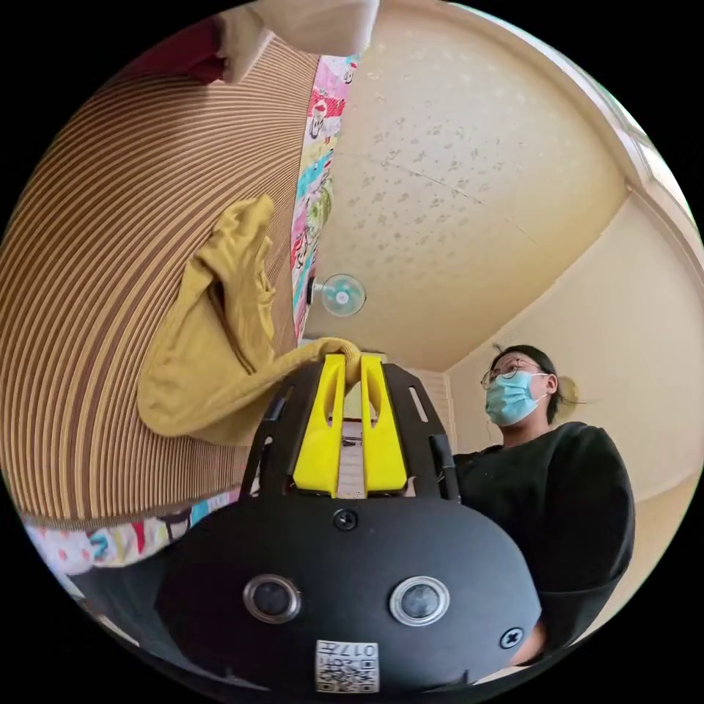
Let me know the depth of the spot at (309, 324). Answer in a sentence.
The camera is separated from the spot at (309, 324) by 2.76 m.

The spot at (338, 187) and the spot at (307, 190): which of them is farther from the lens? Answer in a sentence.
Between the spot at (307, 190) and the spot at (338, 187), the one that lies farther from the camera is the spot at (338, 187).

For the spot at (380, 279) and the spot at (218, 199), whose distance to the camera is larger? Answer in a sentence.
In this photo, of the spot at (380, 279) and the spot at (218, 199), the more distant one is the spot at (380, 279).

What's the depth of the spot at (210, 208) in this frame? Answer in a sentence.
Along the camera's viewing axis, the spot at (210, 208) is 0.21 m out.

depth of the spot at (449, 306)
Answer in a sentence.
The distance from the camera to the spot at (449, 306) is 2.42 m.

